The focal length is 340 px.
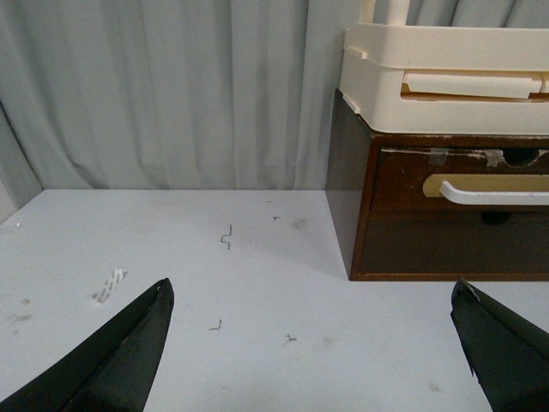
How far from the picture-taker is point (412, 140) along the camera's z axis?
37.8cm

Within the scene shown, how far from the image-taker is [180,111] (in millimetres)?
603

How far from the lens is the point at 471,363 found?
9.1cm

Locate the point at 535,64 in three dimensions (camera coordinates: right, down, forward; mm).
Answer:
(270, -151, 351)

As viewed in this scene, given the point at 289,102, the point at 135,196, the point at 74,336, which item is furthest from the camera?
the point at 135,196

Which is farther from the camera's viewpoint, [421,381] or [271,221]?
[271,221]

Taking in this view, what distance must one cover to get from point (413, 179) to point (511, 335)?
0.346 m

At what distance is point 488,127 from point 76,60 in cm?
60.9

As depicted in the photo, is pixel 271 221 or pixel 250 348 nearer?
pixel 250 348

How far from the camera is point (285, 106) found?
23.94 inches

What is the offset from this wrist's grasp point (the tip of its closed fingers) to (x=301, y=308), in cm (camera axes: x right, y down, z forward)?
(2.6, 10.3, 33.4)

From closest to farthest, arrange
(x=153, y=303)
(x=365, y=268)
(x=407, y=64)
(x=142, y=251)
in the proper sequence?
(x=153, y=303), (x=407, y=64), (x=365, y=268), (x=142, y=251)

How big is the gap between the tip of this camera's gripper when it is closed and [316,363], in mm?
304

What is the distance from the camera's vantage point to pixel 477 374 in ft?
0.294

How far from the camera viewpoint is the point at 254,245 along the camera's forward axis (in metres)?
0.552

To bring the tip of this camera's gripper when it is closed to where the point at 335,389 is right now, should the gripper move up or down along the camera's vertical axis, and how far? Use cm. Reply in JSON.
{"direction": "down", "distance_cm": 15.8}

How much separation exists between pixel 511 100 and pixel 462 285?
370 mm

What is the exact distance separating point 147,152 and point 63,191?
0.236 m

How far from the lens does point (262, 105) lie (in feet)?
1.991

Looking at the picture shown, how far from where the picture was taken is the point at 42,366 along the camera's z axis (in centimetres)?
36.1

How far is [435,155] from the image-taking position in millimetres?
385

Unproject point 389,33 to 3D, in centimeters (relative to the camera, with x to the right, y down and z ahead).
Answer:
(11.6, -17.8, 34.2)

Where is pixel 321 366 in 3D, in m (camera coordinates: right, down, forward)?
(0.050, 0.166, 0.365)

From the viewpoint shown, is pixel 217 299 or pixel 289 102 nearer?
pixel 217 299

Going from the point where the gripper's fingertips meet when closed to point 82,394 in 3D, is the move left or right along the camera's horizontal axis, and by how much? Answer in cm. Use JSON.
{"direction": "left", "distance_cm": 4.4}

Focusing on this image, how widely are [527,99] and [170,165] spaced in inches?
22.11

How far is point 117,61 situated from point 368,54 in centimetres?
40.5
